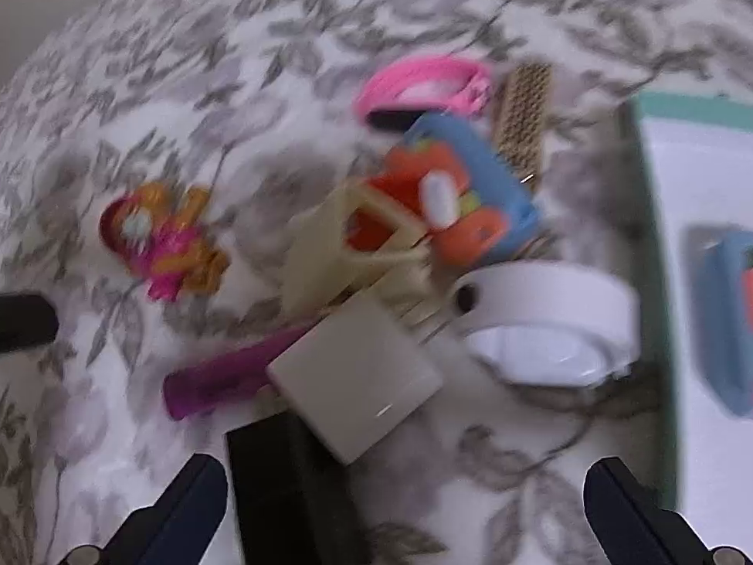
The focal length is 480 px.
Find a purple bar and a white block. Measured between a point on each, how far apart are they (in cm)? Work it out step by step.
Purple bar: at (232, 379), depth ≈ 17.6 cm
White block: at (355, 379), depth ≈ 14.6 cm
Offset in the image plane ≈ 5.2 cm
Depth offset = 17.6 - 14.6 = 3.0 cm
Distance = √(offset in the image plane² + depth offset²) = √(5.2² + 3.0²) = 6.0 cm
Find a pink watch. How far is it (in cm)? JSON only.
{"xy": [425, 86], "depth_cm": 23.1}
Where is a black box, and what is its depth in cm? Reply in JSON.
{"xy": [293, 507], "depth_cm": 12.3}
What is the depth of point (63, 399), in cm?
20.4
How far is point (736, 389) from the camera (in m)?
0.127
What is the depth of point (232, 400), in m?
0.180
